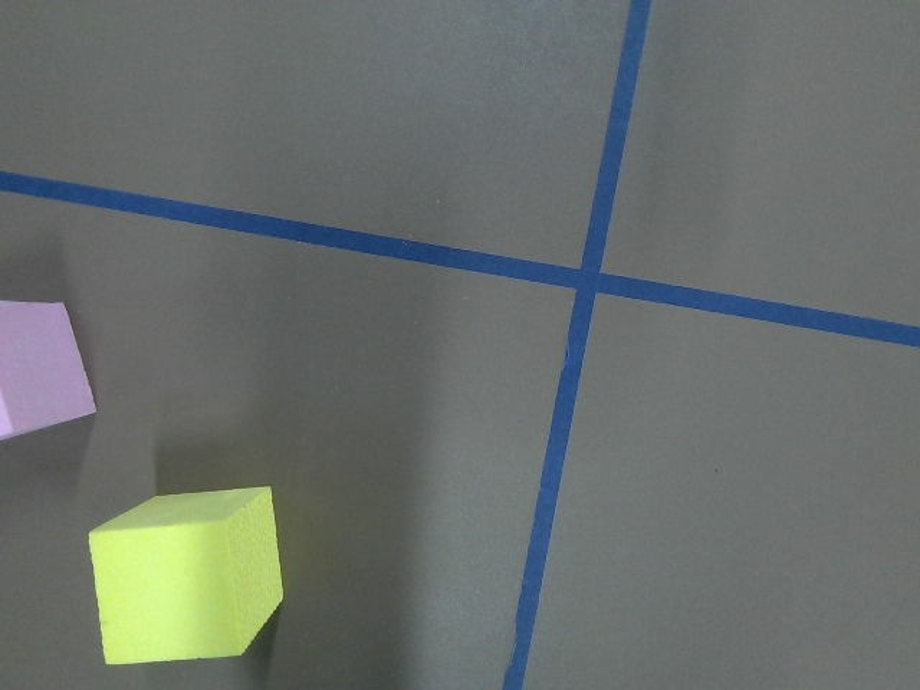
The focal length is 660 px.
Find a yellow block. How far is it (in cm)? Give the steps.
Position in the image: (186, 574)
Edges: (96, 587), (280, 567)
Size in the image = √((280 - 96)² + (587 - 567)²) = 185 px
Physical size ≈ 8.7 cm
Distance from the camera = focal length · physical size / size in the image = 660 · 8.7 / 185 = 31.0 cm
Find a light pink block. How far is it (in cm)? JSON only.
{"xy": [40, 365], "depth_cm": 31.7}
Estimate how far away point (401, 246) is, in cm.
34.3
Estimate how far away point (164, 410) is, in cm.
35.0
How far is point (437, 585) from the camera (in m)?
0.352
